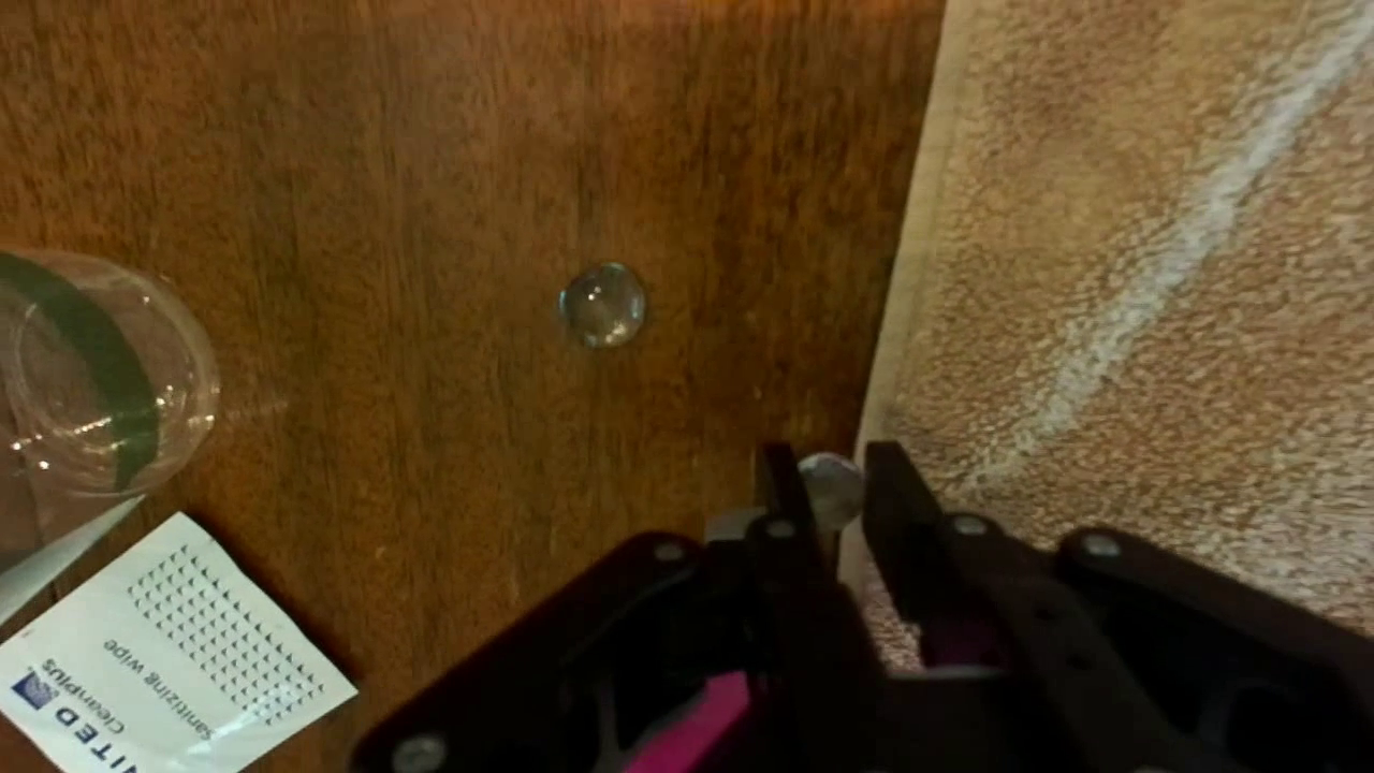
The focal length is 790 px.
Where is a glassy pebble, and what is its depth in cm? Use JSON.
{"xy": [603, 296], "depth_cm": 18.0}
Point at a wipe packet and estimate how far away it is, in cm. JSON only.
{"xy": [164, 674], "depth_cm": 20.5}
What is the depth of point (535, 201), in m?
0.17
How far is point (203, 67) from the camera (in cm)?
16.7
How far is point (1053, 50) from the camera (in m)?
0.16
